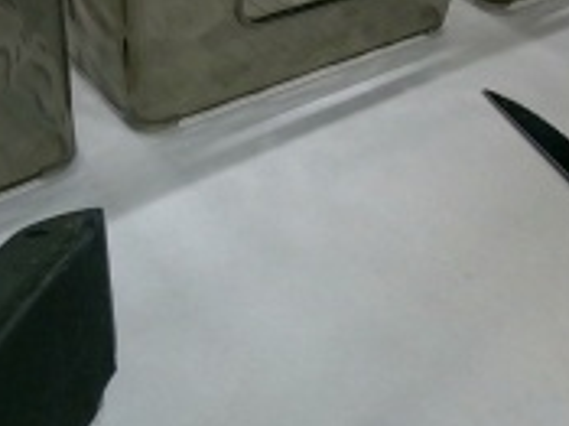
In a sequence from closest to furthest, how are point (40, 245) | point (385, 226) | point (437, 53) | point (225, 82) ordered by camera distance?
point (40, 245), point (385, 226), point (225, 82), point (437, 53)

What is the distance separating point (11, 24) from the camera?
169 millimetres

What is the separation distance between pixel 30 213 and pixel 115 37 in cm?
5.7

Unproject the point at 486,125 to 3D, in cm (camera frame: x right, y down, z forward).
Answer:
(7.3, -3.2, 25.2)

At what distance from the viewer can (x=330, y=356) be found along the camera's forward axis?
17.4cm

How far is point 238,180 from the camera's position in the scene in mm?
216

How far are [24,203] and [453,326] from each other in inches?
4.81

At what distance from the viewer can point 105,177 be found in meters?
0.21

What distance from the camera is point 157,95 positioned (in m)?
0.22

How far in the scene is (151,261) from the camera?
0.19m

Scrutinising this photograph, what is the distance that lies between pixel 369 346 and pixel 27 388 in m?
0.12

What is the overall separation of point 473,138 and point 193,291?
0.12 meters

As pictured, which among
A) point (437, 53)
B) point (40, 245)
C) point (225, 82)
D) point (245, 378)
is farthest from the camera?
point (437, 53)

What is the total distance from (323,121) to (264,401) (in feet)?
0.36

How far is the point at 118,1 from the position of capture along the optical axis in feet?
0.65

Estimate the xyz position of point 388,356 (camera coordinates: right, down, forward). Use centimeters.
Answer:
(2.6, 3.6, 17.6)

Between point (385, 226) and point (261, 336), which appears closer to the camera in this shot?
point (261, 336)

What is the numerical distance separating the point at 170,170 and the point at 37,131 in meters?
0.04

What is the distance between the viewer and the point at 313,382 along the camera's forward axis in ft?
0.55

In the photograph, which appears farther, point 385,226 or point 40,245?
point 385,226

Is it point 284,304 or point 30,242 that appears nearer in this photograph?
point 30,242

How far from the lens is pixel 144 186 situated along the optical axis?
0.686ft

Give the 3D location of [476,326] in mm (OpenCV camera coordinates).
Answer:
(51, 30, 185)
